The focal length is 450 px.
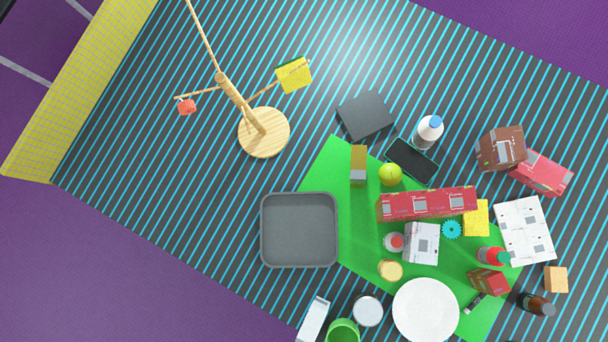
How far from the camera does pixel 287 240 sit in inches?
50.02

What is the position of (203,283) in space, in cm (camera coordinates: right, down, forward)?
(-43.8, 49.4, 197.8)

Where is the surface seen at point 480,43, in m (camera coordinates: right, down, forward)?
(0.510, -0.369, 1.305)

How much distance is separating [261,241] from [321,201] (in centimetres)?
20.2

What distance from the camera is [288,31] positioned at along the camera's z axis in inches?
54.00

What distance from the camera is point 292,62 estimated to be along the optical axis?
3.246ft

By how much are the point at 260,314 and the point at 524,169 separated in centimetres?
123.9

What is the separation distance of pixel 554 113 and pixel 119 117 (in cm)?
126.7

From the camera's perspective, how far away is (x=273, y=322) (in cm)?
192.3

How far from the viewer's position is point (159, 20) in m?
1.42

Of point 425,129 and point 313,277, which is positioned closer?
point 425,129

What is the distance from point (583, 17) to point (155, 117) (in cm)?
186.1

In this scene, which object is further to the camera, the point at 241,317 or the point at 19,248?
the point at 19,248

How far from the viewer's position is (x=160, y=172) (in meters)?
1.34

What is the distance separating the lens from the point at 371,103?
4.210ft

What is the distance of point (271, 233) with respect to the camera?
127.8 centimetres

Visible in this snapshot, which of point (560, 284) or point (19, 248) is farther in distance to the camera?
point (19, 248)
